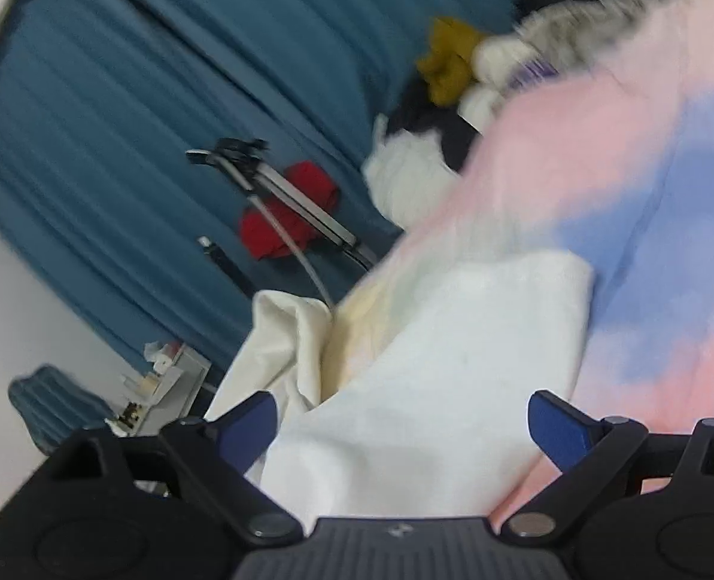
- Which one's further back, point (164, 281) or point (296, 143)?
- Point (164, 281).
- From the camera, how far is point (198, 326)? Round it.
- 1.9 metres.
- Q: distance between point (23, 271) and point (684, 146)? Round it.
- 2.6 metres.
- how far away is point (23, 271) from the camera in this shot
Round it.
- 1.9 metres.
